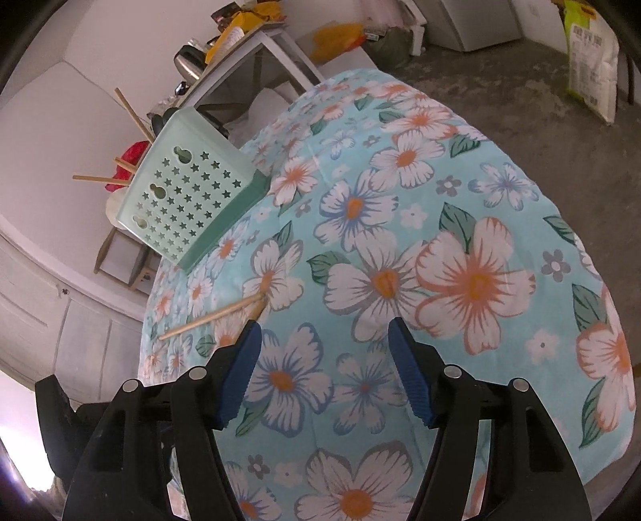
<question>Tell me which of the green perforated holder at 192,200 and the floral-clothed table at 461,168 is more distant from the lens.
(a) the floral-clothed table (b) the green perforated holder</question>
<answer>b</answer>
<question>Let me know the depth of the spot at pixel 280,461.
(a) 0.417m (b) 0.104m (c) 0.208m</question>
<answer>b</answer>
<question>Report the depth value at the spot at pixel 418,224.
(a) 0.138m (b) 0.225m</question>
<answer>a</answer>
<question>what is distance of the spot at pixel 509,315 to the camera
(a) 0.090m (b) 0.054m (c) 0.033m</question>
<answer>a</answer>
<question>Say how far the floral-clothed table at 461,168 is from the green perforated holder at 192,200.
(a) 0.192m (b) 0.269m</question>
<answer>b</answer>
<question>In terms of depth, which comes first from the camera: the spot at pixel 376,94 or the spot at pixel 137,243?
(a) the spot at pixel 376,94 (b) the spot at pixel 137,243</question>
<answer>a</answer>
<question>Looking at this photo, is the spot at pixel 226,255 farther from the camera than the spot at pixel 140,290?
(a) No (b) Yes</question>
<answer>a</answer>
